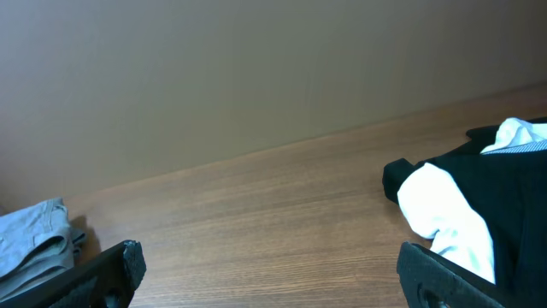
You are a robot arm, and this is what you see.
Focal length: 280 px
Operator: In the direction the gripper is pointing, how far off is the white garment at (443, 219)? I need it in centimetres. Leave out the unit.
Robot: 15.9
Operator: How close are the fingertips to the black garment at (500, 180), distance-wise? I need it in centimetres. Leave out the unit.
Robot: 35.0
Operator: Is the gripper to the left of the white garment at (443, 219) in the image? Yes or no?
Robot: yes
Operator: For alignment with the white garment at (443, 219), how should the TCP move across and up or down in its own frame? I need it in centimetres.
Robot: 17.6 right and 10.9 down
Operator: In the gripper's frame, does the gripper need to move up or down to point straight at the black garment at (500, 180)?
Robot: down
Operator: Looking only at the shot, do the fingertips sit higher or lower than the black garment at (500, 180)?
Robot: lower
